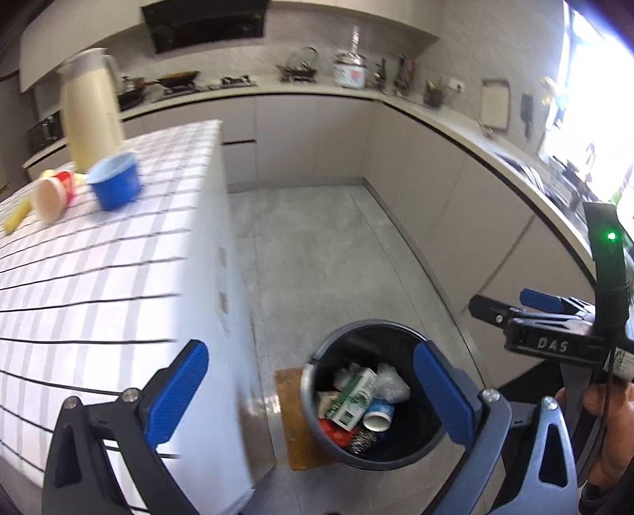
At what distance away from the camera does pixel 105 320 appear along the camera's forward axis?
13.4cm

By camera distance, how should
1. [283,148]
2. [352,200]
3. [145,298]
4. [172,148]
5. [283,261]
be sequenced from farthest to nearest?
[352,200], [283,148], [283,261], [172,148], [145,298]

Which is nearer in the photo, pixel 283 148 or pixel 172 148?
pixel 172 148

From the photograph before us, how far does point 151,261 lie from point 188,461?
0.526 ft

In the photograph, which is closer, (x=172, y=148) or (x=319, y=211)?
(x=172, y=148)

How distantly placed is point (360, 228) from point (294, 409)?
1.283 meters

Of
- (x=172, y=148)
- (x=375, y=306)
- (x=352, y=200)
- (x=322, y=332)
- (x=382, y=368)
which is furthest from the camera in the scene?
(x=352, y=200)

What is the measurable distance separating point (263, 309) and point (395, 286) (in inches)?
27.24

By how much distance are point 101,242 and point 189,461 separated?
22.7 centimetres

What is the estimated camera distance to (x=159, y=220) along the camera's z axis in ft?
0.713

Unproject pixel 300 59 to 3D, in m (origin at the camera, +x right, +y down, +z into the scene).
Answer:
(-0.111, -1.557, 1.480)

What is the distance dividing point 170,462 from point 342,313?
108.5cm

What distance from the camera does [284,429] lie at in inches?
16.93

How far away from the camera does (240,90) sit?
1216 mm

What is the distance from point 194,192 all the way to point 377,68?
2116mm

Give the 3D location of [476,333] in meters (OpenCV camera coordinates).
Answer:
(0.762, 0.346, 0.964)

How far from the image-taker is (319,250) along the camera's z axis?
55.22 inches

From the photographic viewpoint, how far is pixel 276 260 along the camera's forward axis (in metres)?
1.325

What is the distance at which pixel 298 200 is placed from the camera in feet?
5.701

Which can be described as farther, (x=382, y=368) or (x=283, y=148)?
(x=283, y=148)

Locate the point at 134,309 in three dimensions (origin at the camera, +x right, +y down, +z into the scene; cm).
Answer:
(-13.6, 3.7, 14.6)

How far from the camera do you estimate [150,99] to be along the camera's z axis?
3.982 ft

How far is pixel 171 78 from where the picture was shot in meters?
1.121
